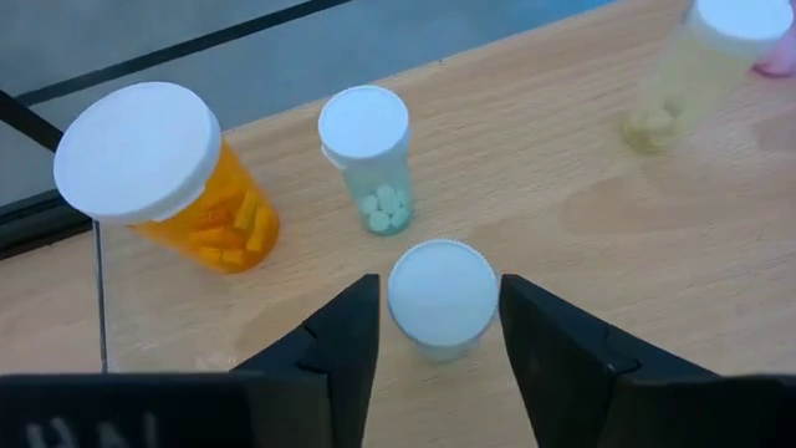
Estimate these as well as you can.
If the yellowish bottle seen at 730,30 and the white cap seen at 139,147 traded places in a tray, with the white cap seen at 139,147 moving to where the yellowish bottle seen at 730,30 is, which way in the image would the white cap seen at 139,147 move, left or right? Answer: right
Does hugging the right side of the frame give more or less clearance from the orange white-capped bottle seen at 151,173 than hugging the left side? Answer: more
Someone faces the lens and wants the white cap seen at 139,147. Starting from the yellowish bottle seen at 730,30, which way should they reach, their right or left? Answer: right
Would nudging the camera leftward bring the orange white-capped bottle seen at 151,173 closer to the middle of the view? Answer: yes
